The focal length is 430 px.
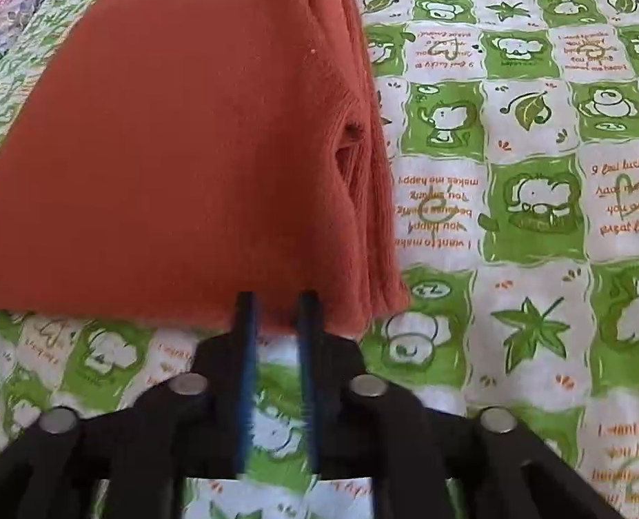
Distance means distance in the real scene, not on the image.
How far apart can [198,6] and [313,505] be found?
26.3cm

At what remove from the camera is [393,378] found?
13.9cm

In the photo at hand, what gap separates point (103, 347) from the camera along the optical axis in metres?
0.169

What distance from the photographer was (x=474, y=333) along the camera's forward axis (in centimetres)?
13.8

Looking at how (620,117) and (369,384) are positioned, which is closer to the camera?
(369,384)

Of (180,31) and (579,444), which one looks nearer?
(579,444)

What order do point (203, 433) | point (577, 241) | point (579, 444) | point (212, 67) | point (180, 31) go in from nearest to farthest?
point (203, 433), point (579, 444), point (577, 241), point (212, 67), point (180, 31)

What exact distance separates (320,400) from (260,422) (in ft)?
0.227

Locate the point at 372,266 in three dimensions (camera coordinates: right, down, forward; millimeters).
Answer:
(18, 3, 144)

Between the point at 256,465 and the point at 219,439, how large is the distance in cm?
7.3

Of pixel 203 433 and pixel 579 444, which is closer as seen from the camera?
pixel 203 433

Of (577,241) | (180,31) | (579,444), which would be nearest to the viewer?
(579,444)

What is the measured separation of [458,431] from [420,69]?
18.1cm

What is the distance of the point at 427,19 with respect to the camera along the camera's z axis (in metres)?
0.214

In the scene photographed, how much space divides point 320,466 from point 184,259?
102 millimetres

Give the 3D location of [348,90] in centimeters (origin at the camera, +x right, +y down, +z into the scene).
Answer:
(1.2, -6.3, 15.0)

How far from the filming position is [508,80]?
0.585ft

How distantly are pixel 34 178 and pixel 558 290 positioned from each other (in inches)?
9.87

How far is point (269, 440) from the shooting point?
0.138 meters

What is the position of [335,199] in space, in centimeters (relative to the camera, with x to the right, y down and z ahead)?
(0.5, -1.8, 13.0)

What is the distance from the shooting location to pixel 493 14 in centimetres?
20.6

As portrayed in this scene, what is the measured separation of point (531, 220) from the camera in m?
0.147

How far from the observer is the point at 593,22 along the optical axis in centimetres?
17.6
